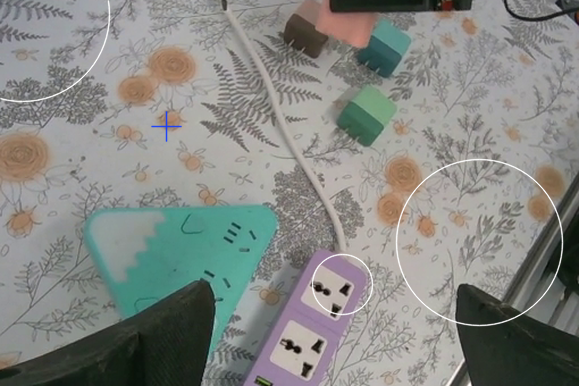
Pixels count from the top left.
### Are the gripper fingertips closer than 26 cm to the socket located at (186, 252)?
yes

